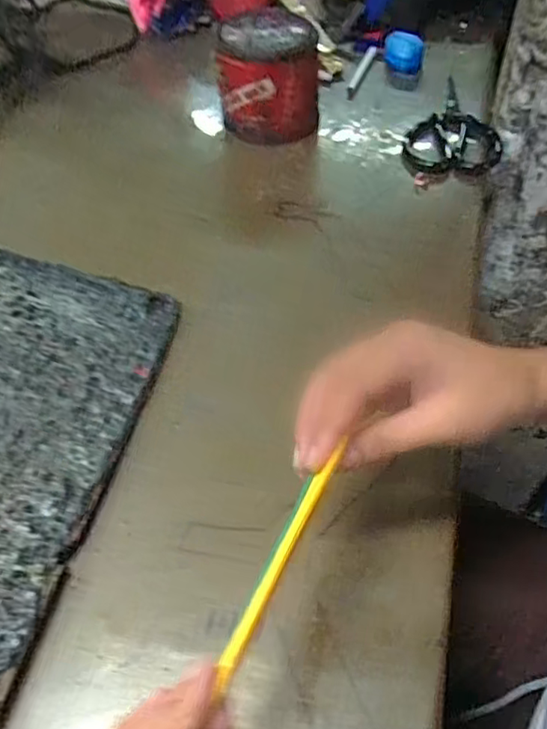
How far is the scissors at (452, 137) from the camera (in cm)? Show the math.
Opposite edges: (450, 76), (421, 186)
Physical size across the view: about 12.3 cm
Apparent size = sqrt((450 - 421)^2 + (186 - 76)^2) = 114 px
Focal length: about 590 px
Depth = focal length * physical size / apparent size = 590 * 12.3 / 114 = 63.7 cm
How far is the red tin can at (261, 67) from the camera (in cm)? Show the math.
Opposite edges: (267, 7), (267, 145)
Physical size across the view: about 14.3 cm
Apparent size = 145 - 7 = 138 px
Depth = focal length * physical size / apparent size = 590 * 14.3 / 138 = 61.1 cm
